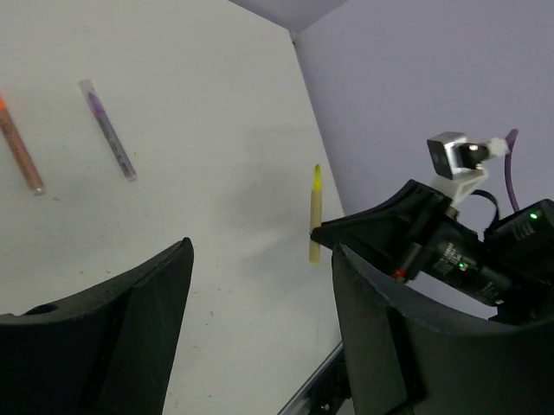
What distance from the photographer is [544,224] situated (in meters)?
0.28

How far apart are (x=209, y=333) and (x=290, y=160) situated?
376mm

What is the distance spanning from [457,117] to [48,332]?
0.79 metres

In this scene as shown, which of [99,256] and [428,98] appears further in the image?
[428,98]

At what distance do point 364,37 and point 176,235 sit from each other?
642 millimetres

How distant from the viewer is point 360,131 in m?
0.82

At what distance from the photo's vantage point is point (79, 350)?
65mm

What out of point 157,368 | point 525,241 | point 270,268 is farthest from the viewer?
point 270,268

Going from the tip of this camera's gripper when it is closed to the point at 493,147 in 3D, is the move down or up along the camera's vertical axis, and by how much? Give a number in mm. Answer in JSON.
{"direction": "up", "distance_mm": 74}

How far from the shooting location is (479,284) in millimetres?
329

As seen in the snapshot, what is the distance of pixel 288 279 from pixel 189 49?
0.41 metres

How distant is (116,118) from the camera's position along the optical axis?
39.9cm

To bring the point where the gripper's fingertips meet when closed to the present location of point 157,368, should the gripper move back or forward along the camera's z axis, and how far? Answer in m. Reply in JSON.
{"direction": "back", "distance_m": 0.043}

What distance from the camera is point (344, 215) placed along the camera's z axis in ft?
2.68

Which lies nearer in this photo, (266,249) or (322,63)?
(266,249)

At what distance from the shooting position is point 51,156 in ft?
1.09

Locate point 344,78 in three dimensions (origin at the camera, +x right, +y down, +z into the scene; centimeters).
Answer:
(16.7, -31.8, 81.4)

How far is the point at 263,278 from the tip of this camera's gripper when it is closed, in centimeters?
39.7

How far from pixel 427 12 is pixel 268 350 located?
72.6 cm

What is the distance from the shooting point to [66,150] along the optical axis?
1.134 feet

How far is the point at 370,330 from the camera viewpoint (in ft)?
0.29

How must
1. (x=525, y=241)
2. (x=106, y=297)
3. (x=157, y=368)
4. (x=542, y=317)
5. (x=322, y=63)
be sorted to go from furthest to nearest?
(x=322, y=63) > (x=542, y=317) > (x=525, y=241) > (x=157, y=368) > (x=106, y=297)

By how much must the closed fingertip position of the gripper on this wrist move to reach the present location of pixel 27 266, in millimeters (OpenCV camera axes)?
(-214, 33, 148)

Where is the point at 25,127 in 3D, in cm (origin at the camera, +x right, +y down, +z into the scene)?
(-23.9, -7.9, 32.0)

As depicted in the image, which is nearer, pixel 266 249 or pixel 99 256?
pixel 99 256

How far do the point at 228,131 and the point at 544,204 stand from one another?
42.4cm

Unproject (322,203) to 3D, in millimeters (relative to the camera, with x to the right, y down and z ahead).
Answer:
(103, -14, 749)
